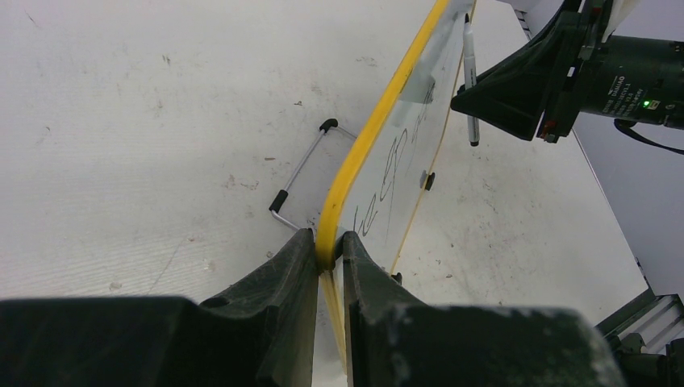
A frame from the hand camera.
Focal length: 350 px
The axial distance from the jaws to the marker is 19.6 cm.
From the hand's current position, the marker is to the right.
